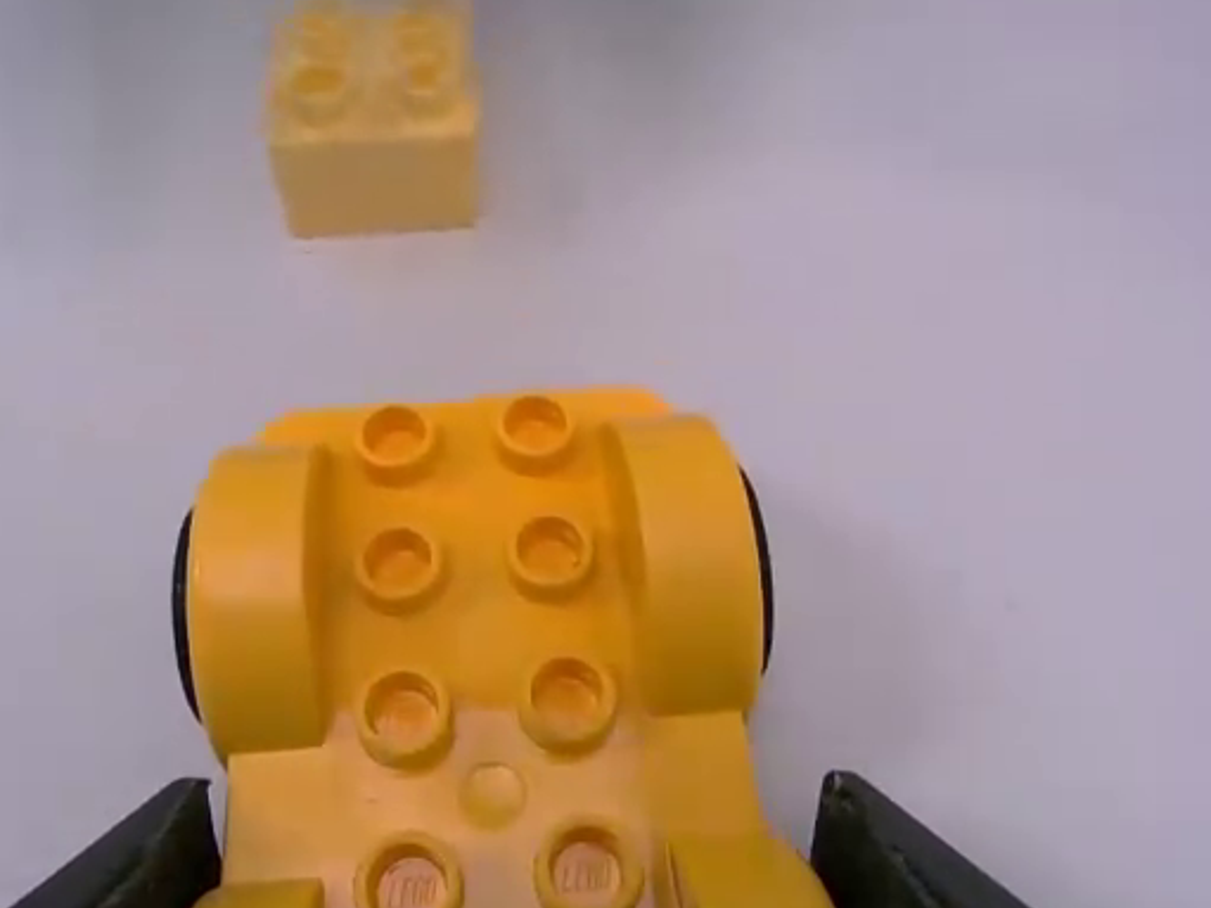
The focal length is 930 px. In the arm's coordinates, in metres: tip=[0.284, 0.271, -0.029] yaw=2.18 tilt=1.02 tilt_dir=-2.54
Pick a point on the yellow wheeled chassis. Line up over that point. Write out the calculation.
Yellow wheeled chassis: pixel (479, 693)
Going straight down, the gripper lands at: (521, 830)
Gap right in the picture ~ -0.004 m
Gap up in the picture ~ 0.009 m
Picture right, in the arm's axes = (cos(yaw), sin(yaw)) = (cos(2.18), sin(2.18)) = (-0.572, 0.820)
Picture up, in the arm's axes = (-sin(yaw), cos(yaw)) = (-0.820, -0.572)
Move = gap right * picture right + gap up * picture up = -0.004 * (-0.572, 0.820) + 0.009 * (-0.820, -0.572) = (-0.005, -0.008) m
Goal = tip + move = (0.284, 0.271) + (-0.005, -0.008) = (0.279, 0.263) m
Length of the move = sqrt((-0.005)**2 + (-0.008)**2) = 0.009 m
Lined up already (within 0.02 m)? 0.009 < 0.02, so yes
